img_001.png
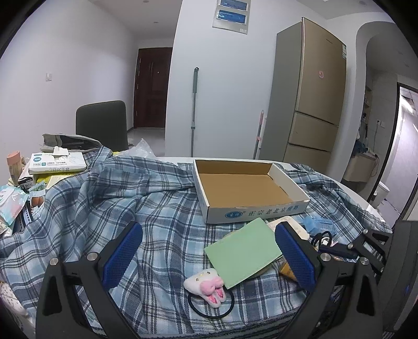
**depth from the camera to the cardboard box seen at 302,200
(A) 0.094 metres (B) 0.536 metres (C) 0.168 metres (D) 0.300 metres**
(D)

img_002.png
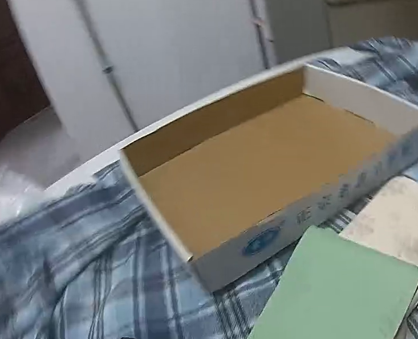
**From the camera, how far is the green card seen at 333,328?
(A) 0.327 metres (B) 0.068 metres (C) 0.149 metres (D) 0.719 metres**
(C)

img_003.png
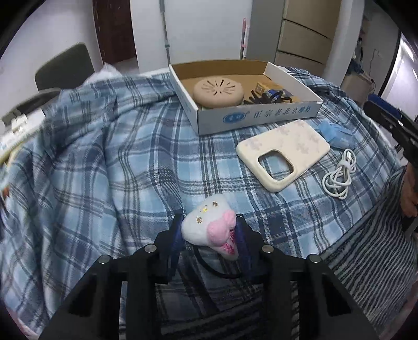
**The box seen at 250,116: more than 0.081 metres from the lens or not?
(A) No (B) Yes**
(B)

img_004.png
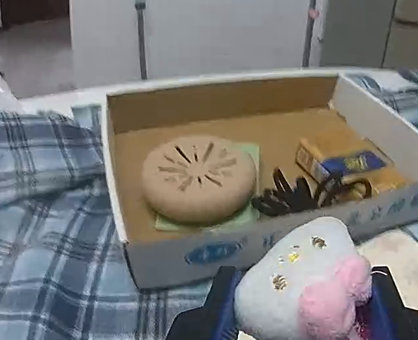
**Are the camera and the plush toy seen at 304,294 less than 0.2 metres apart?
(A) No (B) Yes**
(B)

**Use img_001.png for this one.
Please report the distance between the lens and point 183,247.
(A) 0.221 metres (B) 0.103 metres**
(A)

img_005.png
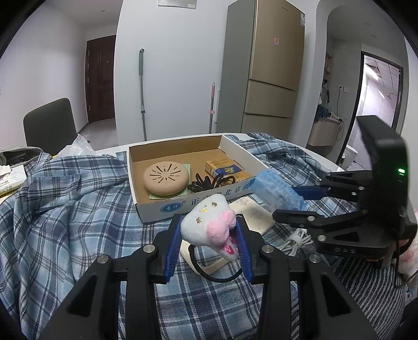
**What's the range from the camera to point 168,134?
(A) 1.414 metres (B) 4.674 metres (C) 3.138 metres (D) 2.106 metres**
(A)

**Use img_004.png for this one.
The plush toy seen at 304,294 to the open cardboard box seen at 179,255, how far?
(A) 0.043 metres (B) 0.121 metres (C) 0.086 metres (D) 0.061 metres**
(B)

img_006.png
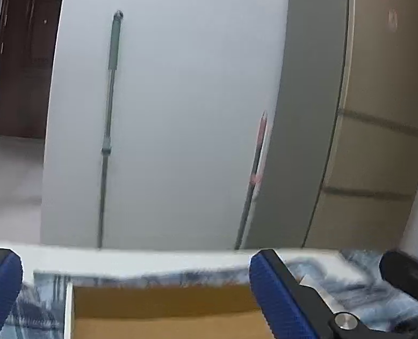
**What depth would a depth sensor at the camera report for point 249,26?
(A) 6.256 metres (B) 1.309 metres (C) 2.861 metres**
(B)

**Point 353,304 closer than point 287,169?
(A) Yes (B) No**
(A)

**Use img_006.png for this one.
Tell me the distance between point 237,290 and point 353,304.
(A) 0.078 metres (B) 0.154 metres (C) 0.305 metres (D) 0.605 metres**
(B)

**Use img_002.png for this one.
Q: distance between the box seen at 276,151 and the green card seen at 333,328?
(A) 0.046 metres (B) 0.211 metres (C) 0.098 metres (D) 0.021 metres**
(B)

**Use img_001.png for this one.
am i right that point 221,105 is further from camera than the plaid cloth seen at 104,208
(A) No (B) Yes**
(B)

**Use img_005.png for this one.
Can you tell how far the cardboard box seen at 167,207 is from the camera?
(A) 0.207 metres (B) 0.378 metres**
(A)

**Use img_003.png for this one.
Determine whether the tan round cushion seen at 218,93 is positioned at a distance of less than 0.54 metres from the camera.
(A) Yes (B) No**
(A)

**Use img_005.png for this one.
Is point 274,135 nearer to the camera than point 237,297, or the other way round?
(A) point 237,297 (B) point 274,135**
(A)

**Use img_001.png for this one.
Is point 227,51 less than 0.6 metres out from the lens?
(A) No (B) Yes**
(A)

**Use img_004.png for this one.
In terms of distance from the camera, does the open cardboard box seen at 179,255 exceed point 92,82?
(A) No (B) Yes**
(A)

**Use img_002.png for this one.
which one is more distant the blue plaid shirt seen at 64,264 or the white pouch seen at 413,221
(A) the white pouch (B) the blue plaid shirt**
(B)

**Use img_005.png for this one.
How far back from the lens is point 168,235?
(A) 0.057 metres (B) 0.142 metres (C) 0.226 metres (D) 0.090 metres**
(D)

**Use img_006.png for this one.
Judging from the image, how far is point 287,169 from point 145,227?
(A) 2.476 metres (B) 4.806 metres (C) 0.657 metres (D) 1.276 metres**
(C)

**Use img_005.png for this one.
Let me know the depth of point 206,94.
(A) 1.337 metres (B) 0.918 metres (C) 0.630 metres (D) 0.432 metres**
(A)

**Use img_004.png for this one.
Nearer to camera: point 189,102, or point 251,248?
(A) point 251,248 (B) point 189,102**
(A)

